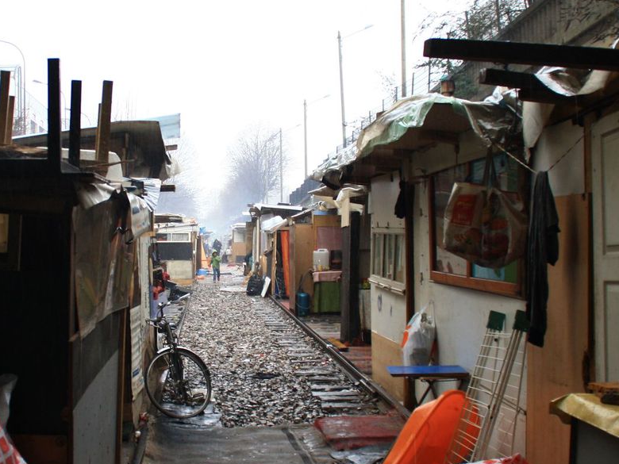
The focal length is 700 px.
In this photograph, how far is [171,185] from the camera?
11.5 meters

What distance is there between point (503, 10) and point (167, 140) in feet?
24.1

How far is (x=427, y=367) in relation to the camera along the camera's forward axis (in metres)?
8.22

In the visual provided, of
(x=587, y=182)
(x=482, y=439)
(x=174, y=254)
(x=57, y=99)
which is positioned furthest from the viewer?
(x=174, y=254)

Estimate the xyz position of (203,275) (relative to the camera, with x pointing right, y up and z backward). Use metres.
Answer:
(-7.25, -2.97, -46.83)

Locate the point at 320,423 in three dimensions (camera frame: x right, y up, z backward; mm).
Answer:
(136, -2695, -9821)

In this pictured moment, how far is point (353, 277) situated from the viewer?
16589 millimetres

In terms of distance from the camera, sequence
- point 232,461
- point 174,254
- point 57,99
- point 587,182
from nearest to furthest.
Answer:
point 57,99
point 587,182
point 232,461
point 174,254

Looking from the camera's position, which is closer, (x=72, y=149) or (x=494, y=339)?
(x=72, y=149)

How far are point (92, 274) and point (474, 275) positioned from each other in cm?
428

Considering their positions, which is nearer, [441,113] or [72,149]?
[72,149]

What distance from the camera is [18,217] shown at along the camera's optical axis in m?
4.54

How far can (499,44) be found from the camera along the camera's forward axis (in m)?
4.38

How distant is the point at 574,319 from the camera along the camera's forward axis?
18.8 feet

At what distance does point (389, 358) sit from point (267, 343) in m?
6.01

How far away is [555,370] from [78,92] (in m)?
4.46

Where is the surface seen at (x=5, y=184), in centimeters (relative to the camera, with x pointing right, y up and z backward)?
(-202, 32, -445)

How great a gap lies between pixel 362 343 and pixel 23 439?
12641mm

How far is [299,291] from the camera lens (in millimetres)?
22940

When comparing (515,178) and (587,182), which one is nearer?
(587,182)

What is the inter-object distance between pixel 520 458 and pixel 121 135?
7.40 meters

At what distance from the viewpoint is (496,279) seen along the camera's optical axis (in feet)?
23.5

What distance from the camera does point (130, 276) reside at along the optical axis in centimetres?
743
